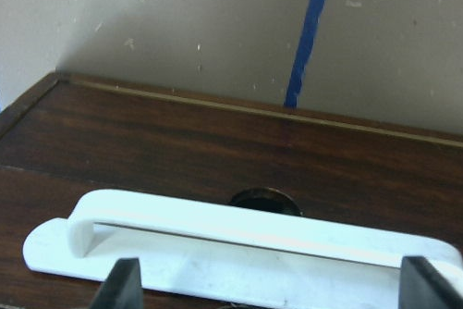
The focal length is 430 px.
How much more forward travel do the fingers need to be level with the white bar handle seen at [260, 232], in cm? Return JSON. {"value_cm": 1.5}
